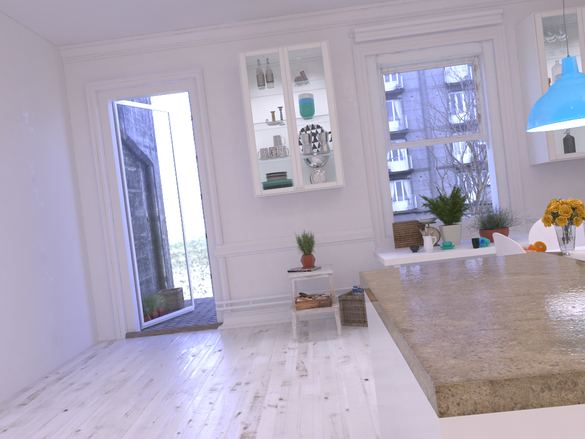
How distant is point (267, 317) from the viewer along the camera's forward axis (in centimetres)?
498

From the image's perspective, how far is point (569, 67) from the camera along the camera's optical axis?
10.1 feet

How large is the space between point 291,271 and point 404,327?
11.5ft

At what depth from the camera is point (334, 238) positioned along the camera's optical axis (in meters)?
4.93

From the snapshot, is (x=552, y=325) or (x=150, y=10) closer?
(x=552, y=325)

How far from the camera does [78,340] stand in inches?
184

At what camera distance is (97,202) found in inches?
198

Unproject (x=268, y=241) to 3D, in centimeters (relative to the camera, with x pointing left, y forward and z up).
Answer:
(23, 497, -22)

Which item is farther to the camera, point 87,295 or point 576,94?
point 87,295

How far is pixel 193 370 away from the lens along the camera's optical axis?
12.2 feet

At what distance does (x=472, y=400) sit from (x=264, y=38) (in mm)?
4713

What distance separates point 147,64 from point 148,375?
2971 millimetres

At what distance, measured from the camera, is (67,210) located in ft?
15.6

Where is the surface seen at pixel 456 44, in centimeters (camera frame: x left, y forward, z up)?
(-158, 488, 169)

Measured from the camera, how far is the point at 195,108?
5.02 metres

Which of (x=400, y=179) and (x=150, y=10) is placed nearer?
(x=150, y=10)

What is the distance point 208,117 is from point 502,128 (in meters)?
2.85

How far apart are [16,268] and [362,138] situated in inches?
126

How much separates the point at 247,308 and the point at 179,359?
42.3 inches

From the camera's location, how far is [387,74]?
5.02 meters

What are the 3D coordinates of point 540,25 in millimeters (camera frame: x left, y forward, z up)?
(-2164, 4427, 1695)

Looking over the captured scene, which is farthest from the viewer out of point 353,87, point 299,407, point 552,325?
point 353,87

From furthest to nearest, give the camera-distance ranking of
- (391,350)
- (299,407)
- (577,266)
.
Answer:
(299,407), (577,266), (391,350)
